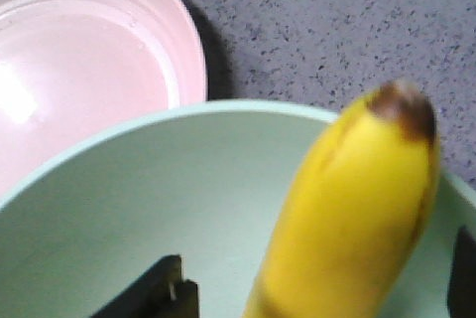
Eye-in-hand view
The plate at x=98, y=45 doesn't move. Which direction in the frame, up or down, does the banana have to travel to reach it?
up

To widen the gripper's gap from the plate at x=98, y=45, is a move to the left or to the right needed?
right

Across the image, toward the plate at x=98, y=45, which way does the banana need to go? Left or right?
left

Tell me whether the plate at x=98, y=45 has to head closer to the camera or farther from the camera to reach the banana.
closer

